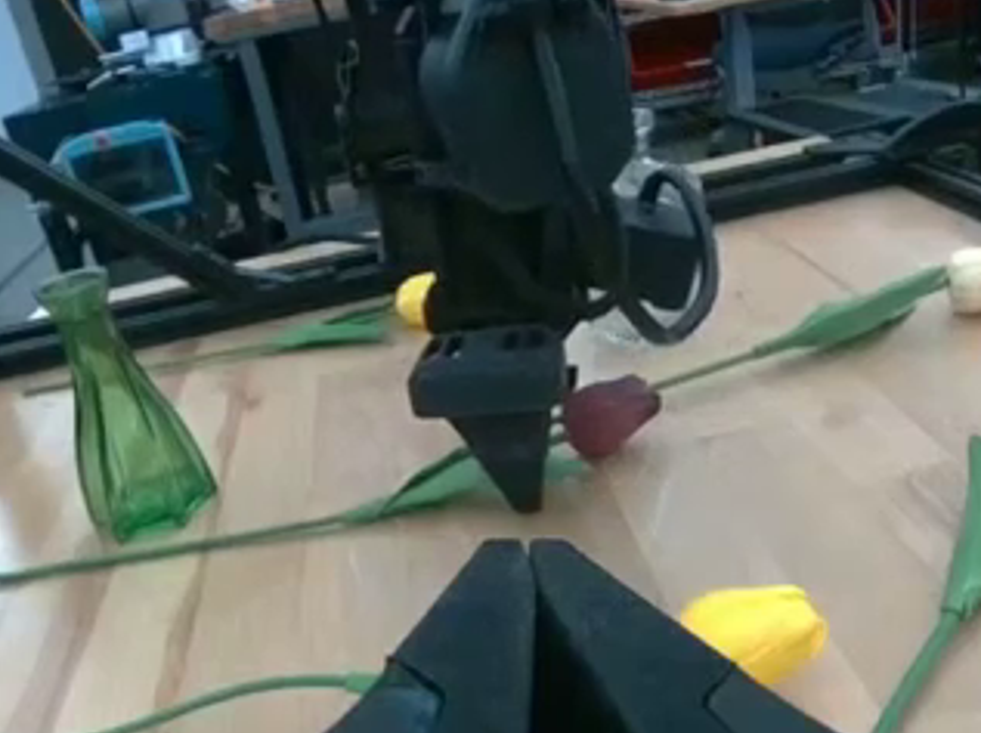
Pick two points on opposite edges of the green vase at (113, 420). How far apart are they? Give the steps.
Real size ≈ 13.1 cm
Endpoints: (46, 285), (166, 526)
Apparent size = sqrt((166 - 46)^2 + (526 - 285)^2) = 269 px
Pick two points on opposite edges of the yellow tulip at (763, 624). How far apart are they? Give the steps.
Real size ≈ 3.2 cm
Endpoints: (721, 592), (810, 659)
Apparent size = sqrt((810 - 721)^2 + (659 - 592)^2) = 111 px
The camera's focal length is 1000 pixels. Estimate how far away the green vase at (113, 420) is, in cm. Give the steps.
Distance from the camera = focal length * real size / apparent size = 1000 * 13.1 / 269 = 48.7 cm
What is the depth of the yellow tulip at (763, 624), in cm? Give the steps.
Distance from the camera = focal length * real size / apparent size = 1000 * 3.2 / 111 = 28.8 cm
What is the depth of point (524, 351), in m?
0.369
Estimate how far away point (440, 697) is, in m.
0.068
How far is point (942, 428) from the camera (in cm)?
44.2
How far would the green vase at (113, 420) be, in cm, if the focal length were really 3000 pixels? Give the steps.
Distance from the camera = focal length * real size / apparent size = 3000 * 13.1 / 269 = 146.1 cm
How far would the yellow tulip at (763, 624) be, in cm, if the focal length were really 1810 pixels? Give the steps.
Distance from the camera = focal length * real size / apparent size = 1810 * 3.2 / 111 = 52.2 cm
